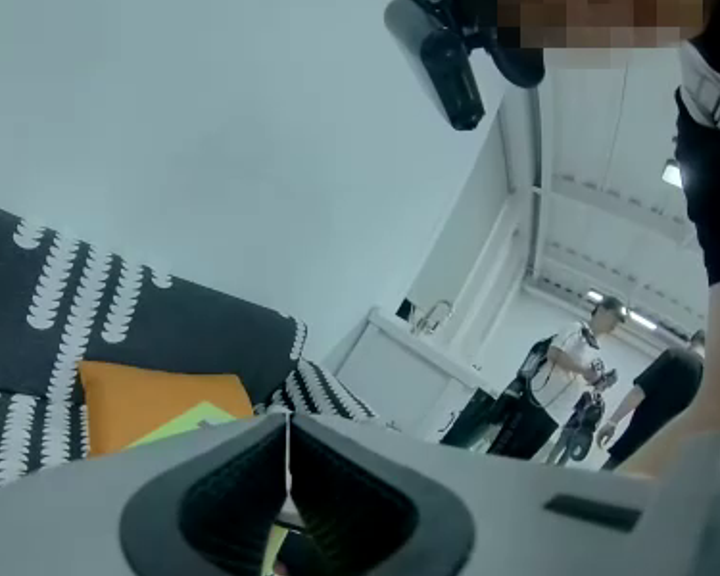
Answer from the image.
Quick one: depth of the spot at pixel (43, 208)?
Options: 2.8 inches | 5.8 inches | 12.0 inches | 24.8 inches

12.0 inches

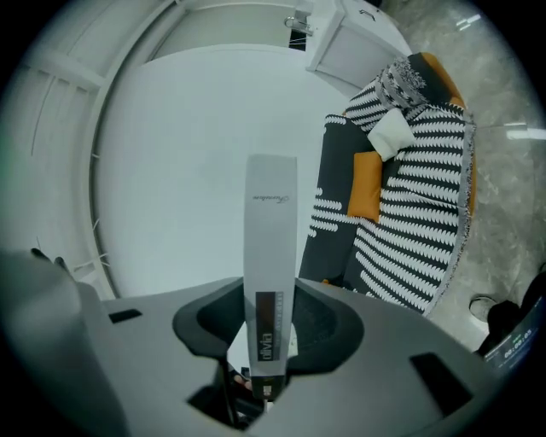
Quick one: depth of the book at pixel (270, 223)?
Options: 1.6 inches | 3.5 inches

3.5 inches

